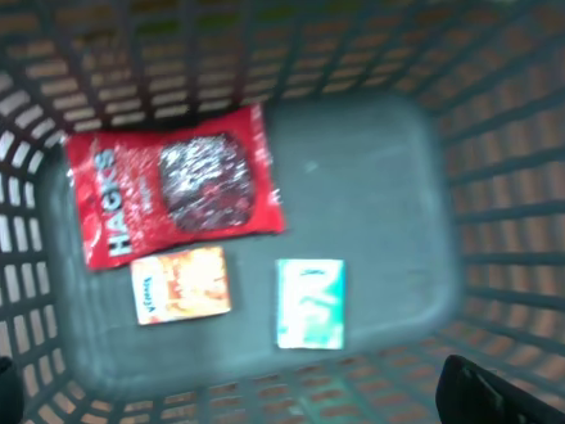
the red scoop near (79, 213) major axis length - Not in the image.
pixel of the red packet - (172, 186)
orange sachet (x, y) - (181, 285)
